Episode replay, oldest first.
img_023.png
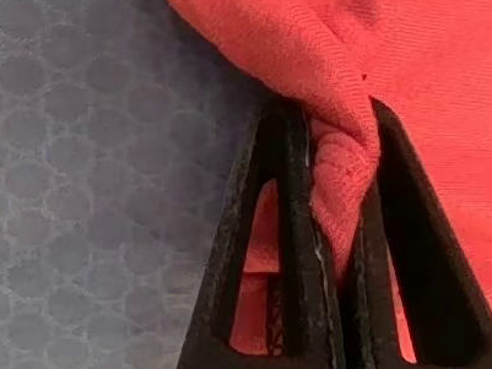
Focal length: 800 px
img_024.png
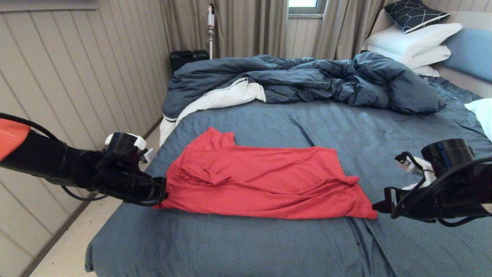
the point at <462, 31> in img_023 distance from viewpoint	6 inches
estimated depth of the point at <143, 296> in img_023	6 inches
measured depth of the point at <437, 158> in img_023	6 inches
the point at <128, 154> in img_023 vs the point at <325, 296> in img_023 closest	The point at <325, 296> in img_023
